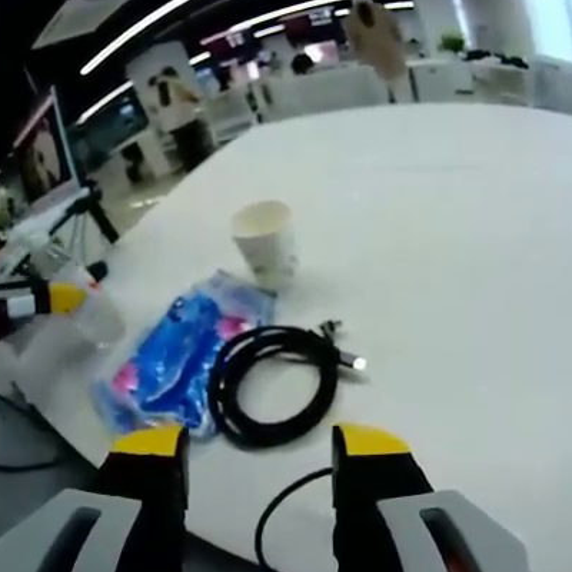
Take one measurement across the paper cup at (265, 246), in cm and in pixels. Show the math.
Real span ≈ 5.3 cm
Edges: (239, 249), (293, 243)
Span in pixels = √((293 - 239)² + (249 - 243)²) = 54 px
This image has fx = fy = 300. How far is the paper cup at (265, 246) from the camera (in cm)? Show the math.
Depth = focal length × real span / span in pixels = 300 × 5.3 / 54 = 29.4 cm
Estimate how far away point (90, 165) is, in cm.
396.1
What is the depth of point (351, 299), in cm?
28.3
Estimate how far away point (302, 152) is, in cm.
65.7
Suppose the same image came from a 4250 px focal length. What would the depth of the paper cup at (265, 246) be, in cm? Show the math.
Depth = focal length × real span / span in pixels = 4250 × 5.3 / 54 = 417.1 cm
